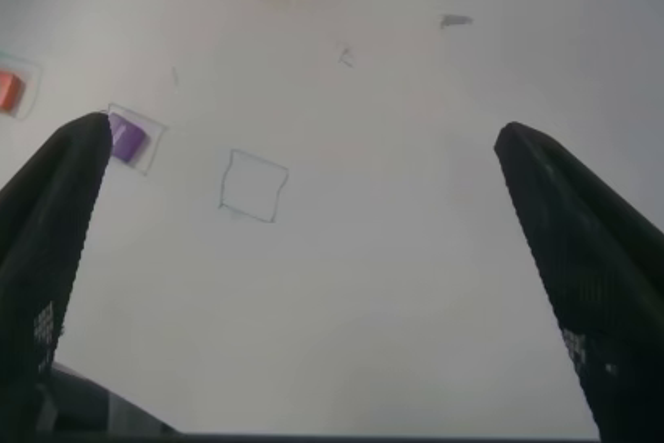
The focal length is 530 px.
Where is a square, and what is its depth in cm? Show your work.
Pixel: (254, 177)
Endpoints: (223, 176), (278, 195)
Span in pixels = √((278 − 223)² + (195 − 176)²) = 58 px
True span ≈ 4.8 cm
Distance from the camera = focal length × true span / span in pixels = 530 × 4.8 / 58 = 43.9 cm
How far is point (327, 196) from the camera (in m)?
0.437
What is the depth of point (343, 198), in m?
0.437
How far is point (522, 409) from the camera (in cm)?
41.0
